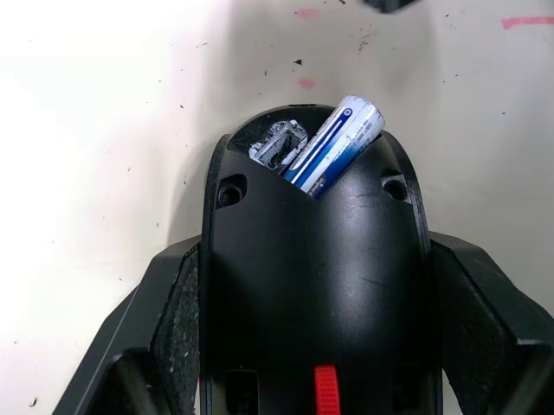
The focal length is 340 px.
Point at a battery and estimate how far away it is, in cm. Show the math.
Pixel: (355, 124)
Edges: (302, 190), (372, 103)
Span in pixels = sqrt((372 - 302)^2 + (190 - 103)^2) = 112 px
Real span: about 3.1 cm
Distance from the camera = focal length * real span / span in pixels = 340 * 3.1 / 112 = 9.4 cm
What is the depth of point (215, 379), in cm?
7.5
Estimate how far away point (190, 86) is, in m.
0.130
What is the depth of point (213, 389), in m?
0.075
